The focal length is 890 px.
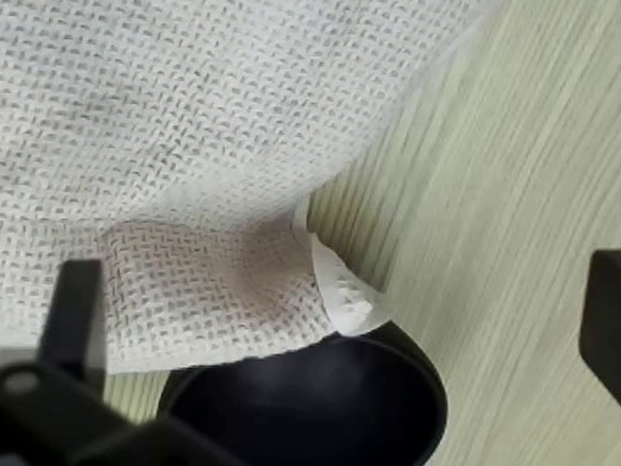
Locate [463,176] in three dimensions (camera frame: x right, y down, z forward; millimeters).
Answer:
(63, -24, 388)

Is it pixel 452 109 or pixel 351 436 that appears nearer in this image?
pixel 452 109

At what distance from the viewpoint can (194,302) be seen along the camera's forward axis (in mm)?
305

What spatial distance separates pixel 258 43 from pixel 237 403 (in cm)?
19.2

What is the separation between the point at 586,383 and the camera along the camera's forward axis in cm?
48.6

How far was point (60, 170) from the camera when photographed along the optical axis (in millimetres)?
285

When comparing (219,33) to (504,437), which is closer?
(219,33)

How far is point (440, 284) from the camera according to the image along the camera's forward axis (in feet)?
1.400

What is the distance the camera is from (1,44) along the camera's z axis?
10.57 inches

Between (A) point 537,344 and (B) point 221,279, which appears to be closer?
(B) point 221,279

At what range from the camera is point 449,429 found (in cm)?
49.6

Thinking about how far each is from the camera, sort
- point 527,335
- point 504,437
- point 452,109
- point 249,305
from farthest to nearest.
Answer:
1. point 504,437
2. point 527,335
3. point 452,109
4. point 249,305

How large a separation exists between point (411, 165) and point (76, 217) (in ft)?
0.488

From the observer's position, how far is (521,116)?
1.221ft

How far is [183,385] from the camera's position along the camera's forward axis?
354 mm

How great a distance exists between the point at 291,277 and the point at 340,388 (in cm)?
11.2

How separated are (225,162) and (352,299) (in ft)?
0.213

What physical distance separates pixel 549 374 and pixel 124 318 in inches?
10.19

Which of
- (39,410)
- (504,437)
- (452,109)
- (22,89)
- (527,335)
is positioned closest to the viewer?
(39,410)

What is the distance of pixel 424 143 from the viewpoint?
0.374 m

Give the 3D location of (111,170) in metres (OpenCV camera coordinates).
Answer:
(-0.068, -0.021, 0.297)

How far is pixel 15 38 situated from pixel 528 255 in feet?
0.830

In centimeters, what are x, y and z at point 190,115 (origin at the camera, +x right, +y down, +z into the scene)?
(-4.1, -4.0, 30.2)
